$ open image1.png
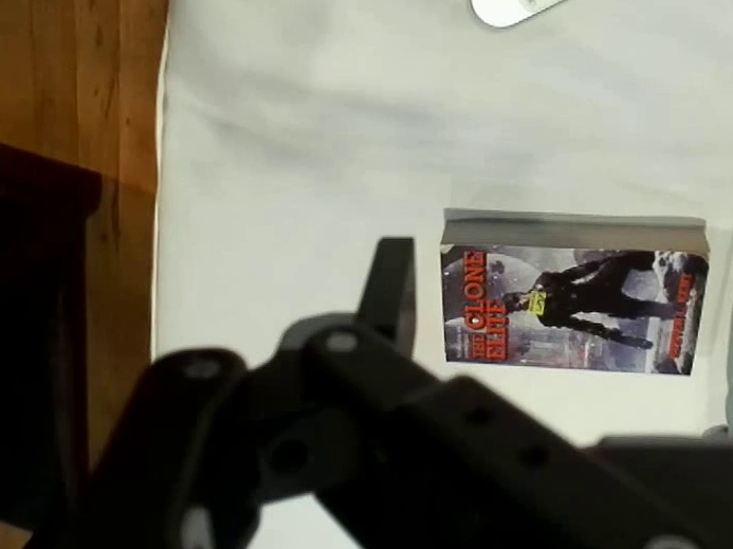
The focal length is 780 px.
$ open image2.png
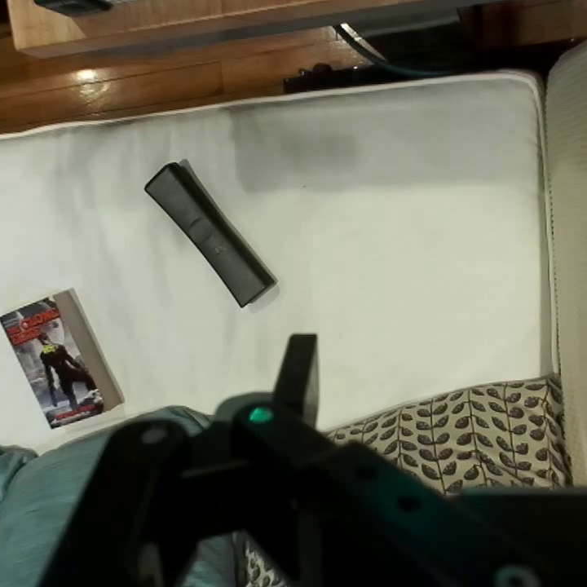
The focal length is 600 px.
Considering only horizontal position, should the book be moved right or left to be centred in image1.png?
left
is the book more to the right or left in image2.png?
left
